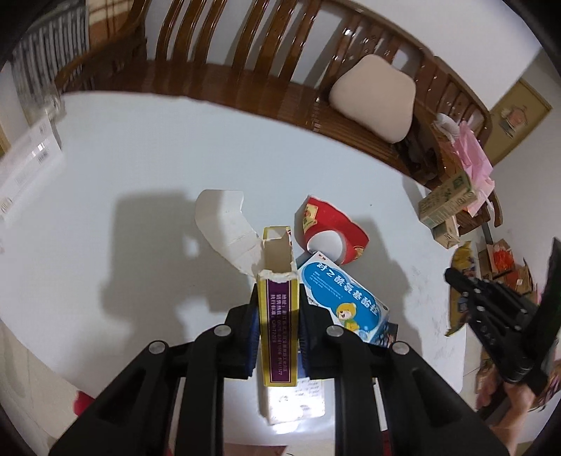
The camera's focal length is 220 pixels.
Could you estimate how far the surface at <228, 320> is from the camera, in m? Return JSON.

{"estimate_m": 0.088}

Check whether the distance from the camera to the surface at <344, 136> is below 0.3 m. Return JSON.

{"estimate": false}

